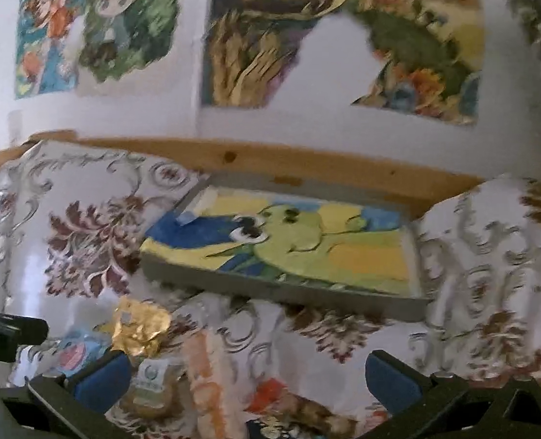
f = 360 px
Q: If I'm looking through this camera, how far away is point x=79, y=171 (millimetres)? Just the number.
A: 523
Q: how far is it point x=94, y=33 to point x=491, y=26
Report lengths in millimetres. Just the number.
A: 831
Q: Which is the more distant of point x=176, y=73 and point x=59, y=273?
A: point x=176, y=73
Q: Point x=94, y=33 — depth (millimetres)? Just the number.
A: 683
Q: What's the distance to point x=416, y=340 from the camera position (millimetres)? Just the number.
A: 361
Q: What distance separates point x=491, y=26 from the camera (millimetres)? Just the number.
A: 534
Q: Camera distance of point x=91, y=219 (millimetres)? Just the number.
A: 487
